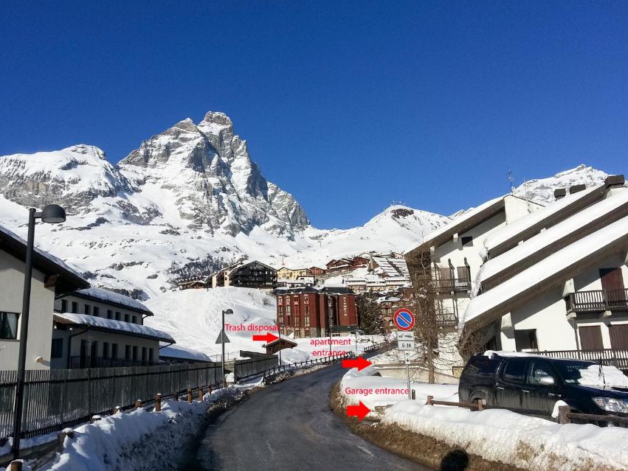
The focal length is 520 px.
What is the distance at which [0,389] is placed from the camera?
515 inches

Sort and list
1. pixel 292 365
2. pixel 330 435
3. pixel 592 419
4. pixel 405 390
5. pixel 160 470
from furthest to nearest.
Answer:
pixel 292 365, pixel 405 390, pixel 330 435, pixel 160 470, pixel 592 419

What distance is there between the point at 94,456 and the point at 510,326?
24140 mm

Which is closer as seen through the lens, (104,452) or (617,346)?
(104,452)

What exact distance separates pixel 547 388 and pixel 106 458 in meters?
9.38

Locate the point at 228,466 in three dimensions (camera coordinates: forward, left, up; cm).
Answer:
(1245, 208, -563)

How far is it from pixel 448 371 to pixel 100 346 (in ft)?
89.5

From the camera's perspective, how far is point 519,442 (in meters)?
9.69

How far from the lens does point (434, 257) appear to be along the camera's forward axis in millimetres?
41303

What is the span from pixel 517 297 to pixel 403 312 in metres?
12.0

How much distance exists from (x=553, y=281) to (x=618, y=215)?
30.8ft

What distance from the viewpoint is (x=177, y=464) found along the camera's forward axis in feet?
41.2

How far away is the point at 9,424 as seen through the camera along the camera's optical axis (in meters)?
13.5

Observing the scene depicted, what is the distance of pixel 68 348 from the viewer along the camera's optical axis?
36.6m

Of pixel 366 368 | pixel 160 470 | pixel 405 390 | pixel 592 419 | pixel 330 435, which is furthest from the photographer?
pixel 366 368

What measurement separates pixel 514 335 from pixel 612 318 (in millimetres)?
5181

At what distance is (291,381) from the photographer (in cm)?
4427

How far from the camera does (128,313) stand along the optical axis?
178 ft

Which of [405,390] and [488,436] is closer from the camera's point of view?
[488,436]

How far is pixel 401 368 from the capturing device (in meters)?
35.5

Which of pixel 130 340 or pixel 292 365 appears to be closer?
pixel 130 340

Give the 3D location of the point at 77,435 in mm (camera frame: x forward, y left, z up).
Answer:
(9218, 4289, -3647)

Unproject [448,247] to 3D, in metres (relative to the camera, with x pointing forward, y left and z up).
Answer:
(41.15, -10.44, -0.95)
